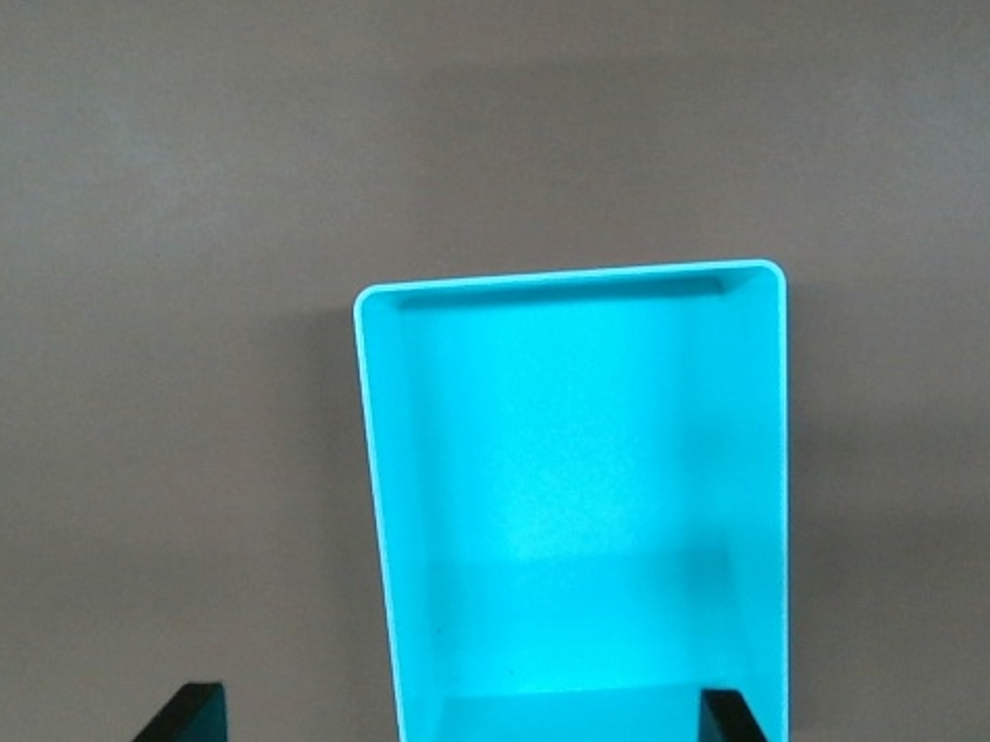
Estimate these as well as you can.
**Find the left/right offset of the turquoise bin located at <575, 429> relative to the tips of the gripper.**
Right 4.9 centimetres.

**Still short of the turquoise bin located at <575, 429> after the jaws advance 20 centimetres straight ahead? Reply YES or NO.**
YES.

